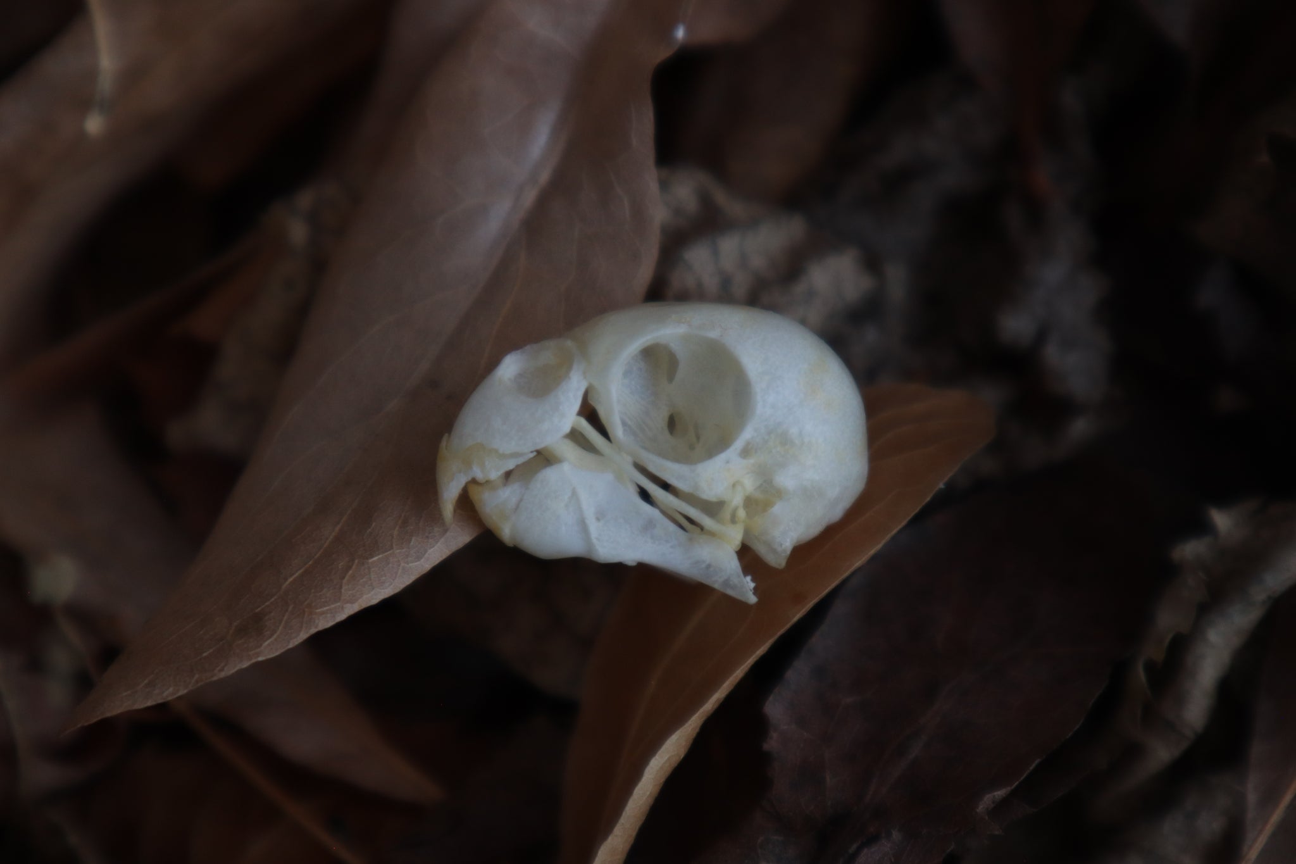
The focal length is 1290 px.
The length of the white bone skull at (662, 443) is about 2.9 cm.
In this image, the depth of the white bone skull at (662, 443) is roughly 9.2 cm.
